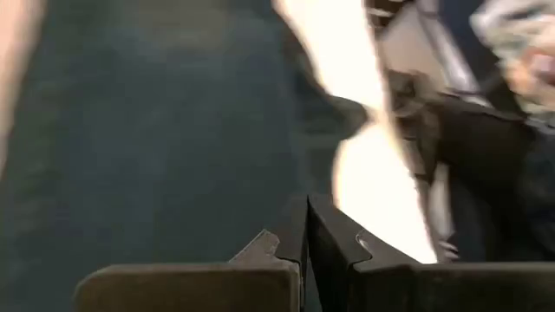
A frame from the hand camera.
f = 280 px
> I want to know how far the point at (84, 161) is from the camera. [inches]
Depth: 8.4 in.
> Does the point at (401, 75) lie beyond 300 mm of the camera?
yes
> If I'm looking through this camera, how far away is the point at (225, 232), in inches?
The depth is 8.8 in.
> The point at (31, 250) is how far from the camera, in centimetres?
The depth is 17.6 cm.
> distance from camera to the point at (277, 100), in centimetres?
About 30.8 cm from the camera.
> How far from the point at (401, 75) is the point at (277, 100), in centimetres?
18.1 cm
